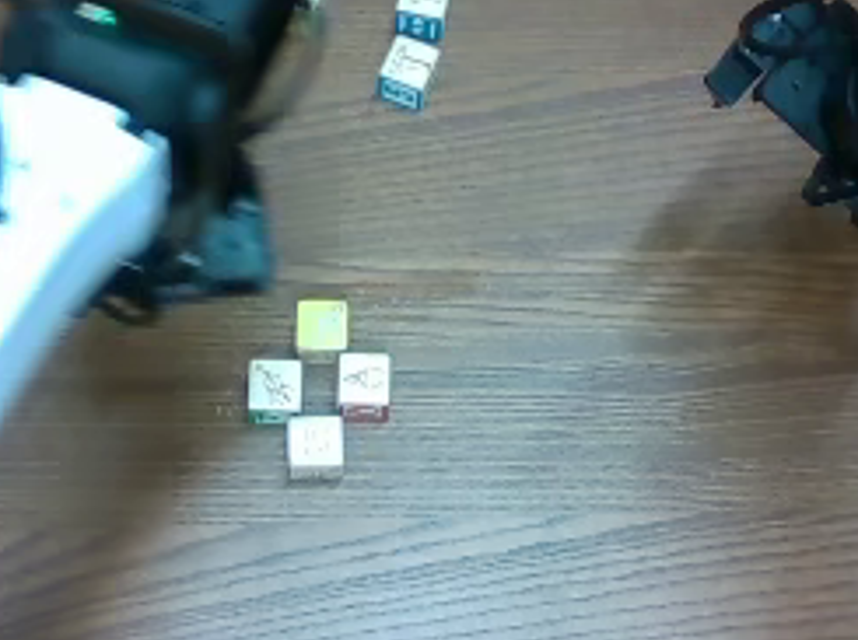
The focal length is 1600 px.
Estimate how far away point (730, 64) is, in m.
0.801
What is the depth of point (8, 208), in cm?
50.7
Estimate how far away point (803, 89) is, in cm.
77.6
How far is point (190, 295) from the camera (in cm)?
73.4
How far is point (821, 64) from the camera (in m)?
0.779
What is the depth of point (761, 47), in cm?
79.8
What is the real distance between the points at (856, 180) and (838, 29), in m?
0.075
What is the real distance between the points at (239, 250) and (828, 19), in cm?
31.1
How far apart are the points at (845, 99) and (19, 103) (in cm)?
40.4
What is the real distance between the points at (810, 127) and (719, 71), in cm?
5.6
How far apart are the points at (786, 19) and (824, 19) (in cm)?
2.4
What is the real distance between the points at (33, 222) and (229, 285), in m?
0.231
